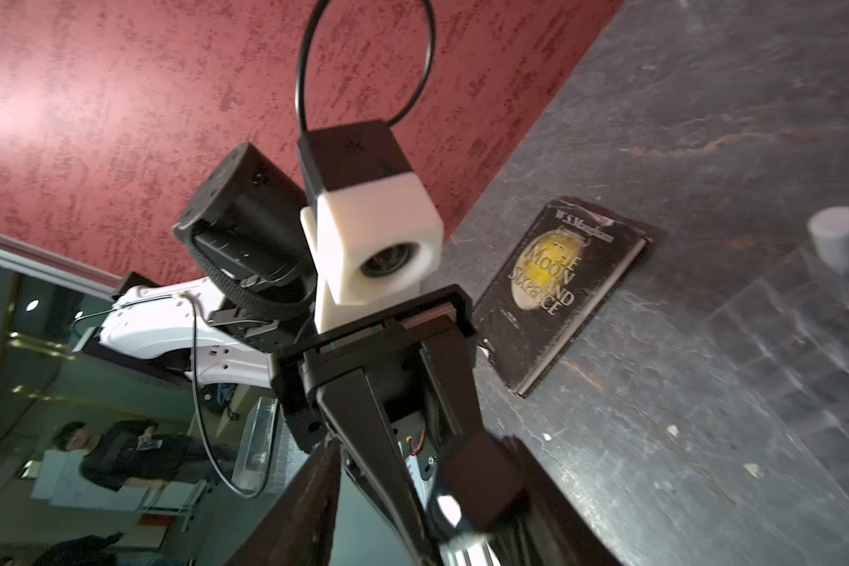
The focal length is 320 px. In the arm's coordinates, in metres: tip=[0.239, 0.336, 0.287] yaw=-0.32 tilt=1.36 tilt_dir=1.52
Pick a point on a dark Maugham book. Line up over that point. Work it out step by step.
Dark Maugham book: at (576, 250)
Where the gripper would land: (725, 545)
Offset right in the image ~ 0.004 m
Offset up in the image ~ 0.258 m
Image right, in the arm's axes = (cos(yaw), sin(yaw)) = (cos(-0.32), sin(-0.32)) = (0.949, -0.315)
Image up, in the arm's axes = (-sin(yaw), cos(yaw)) = (0.315, 0.949)
Move = offset right * image right + offset up * image up = 0.004 * (0.949, -0.315) + 0.258 * (0.315, 0.949) = (0.085, 0.244) m
Goal = tip + move = (0.239, 0.336) + (0.085, 0.244) = (0.324, 0.580) m
Length of the move = sqrt(0.085**2 + 0.244**2) = 0.258 m
Lined up before the move (within 0.02 m)? 0.258 >= 0.02, so no
